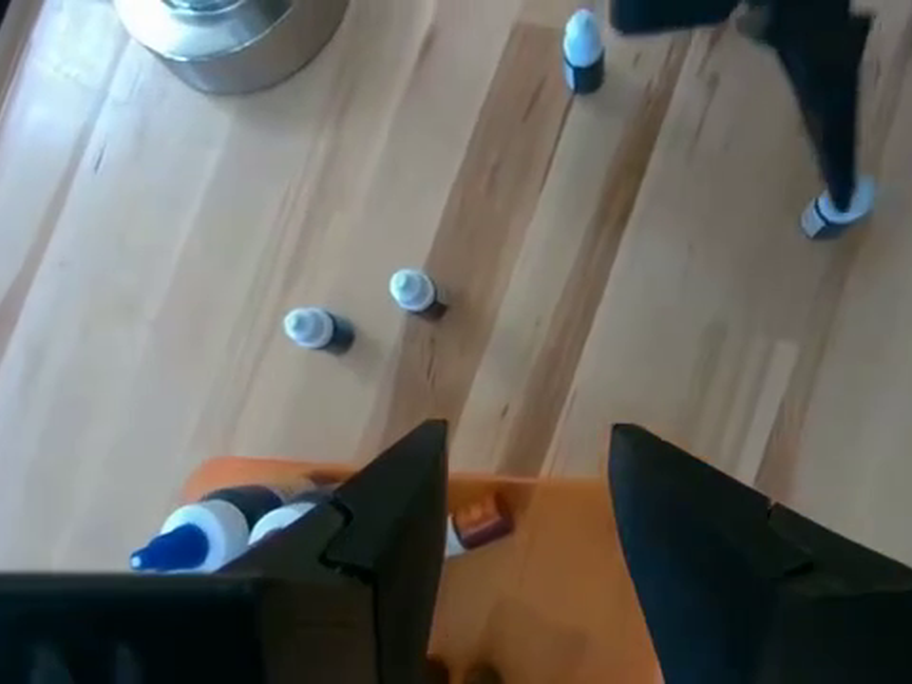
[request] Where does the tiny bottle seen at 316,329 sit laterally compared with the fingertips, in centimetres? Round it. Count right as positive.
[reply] -9
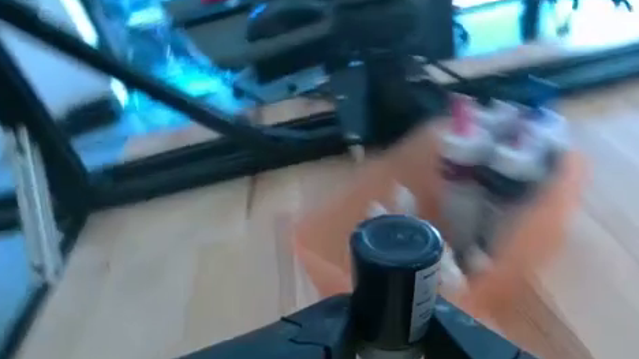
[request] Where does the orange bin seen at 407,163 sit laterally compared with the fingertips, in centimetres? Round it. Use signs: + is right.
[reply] 3
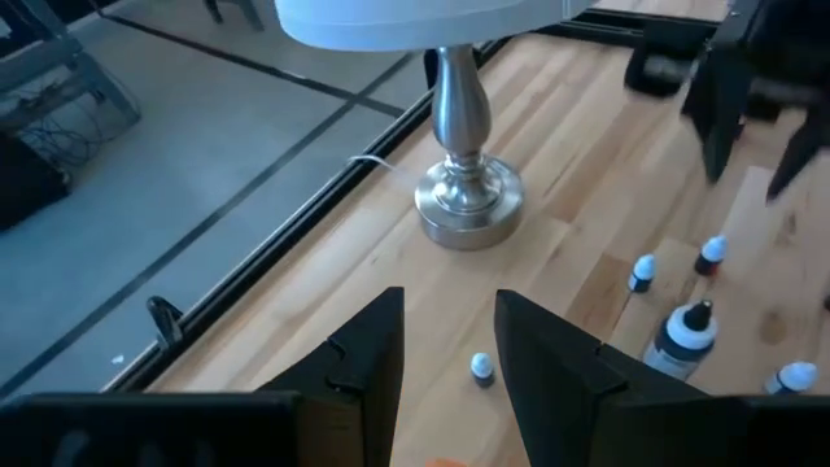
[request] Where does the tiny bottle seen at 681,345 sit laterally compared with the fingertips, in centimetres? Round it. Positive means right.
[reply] 17
